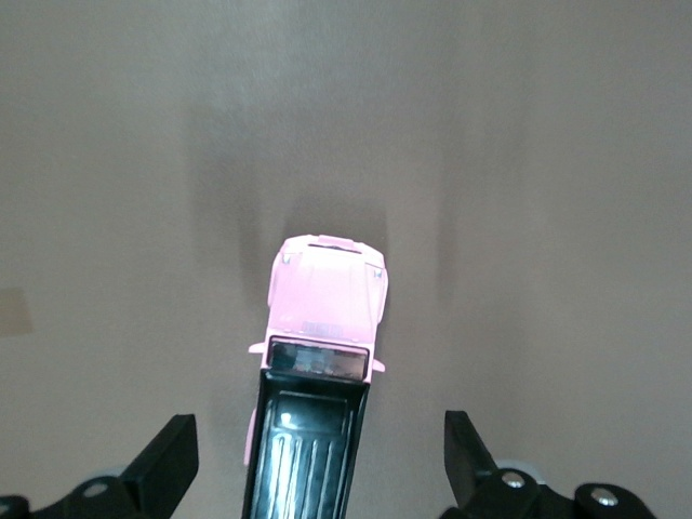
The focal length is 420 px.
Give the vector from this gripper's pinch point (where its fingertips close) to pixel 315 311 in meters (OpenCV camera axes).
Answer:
(-0.004, -0.042, 0.011)

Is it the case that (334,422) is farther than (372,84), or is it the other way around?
(372,84)

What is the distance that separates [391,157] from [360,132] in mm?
18

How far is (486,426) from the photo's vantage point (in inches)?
8.55

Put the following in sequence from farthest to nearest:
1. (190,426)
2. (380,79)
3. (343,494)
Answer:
1. (380,79)
2. (343,494)
3. (190,426)

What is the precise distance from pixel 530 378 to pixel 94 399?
0.724ft

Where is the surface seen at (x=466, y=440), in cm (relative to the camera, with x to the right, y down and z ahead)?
(3.6, 5.4, 12.7)

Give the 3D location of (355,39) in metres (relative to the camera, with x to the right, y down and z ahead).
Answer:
(0.003, -0.101, 0.186)

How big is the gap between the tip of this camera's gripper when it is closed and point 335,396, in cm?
1.2

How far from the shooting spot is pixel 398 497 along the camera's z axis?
0.221 m

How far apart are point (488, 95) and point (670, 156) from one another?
9.4 cm

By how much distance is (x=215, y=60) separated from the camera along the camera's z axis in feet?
0.610

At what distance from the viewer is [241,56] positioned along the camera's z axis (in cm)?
18.6

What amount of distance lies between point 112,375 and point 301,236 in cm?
11.7

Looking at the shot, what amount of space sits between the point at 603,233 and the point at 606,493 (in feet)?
0.471

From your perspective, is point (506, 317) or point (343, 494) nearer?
point (343, 494)

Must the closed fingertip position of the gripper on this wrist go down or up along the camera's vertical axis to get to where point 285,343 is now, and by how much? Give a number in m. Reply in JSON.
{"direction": "up", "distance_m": 0.030}

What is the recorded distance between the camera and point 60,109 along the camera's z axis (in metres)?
0.187

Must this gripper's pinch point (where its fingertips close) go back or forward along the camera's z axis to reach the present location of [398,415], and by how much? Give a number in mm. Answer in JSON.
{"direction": "forward", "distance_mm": 50}

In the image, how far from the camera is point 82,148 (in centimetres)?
19.0

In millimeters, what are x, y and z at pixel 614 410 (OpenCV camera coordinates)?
(139, 77, 218)

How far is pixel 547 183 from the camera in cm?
19.9

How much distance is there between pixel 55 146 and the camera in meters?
0.189

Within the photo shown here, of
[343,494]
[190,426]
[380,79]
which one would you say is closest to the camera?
[190,426]

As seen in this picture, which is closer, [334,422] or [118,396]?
[334,422]

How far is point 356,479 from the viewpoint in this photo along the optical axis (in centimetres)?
21.9

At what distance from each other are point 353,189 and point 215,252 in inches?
2.82
